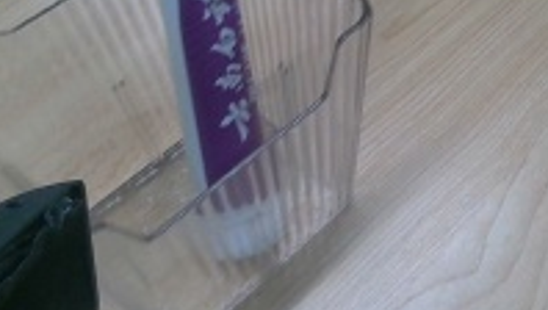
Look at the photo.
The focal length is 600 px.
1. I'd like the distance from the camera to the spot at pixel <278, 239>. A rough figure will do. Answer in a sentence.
From where the picture was taken, the spot at pixel <278, 239> is about 22cm away.
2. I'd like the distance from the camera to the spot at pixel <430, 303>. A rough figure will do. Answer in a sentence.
From where the picture was taken, the spot at pixel <430, 303> is about 22cm away.
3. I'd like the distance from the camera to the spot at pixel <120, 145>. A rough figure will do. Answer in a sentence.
From where the picture was taken, the spot at pixel <120, 145> is about 26cm away.
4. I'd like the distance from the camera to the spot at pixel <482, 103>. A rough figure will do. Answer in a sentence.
From where the picture was taken, the spot at pixel <482, 103> is about 27cm away.
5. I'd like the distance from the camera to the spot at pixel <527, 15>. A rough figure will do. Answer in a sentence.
From where the picture was taken, the spot at pixel <527, 15> is about 30cm away.
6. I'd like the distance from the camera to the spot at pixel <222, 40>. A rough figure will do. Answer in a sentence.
From where the picture was taken, the spot at pixel <222, 40> is about 19cm away.
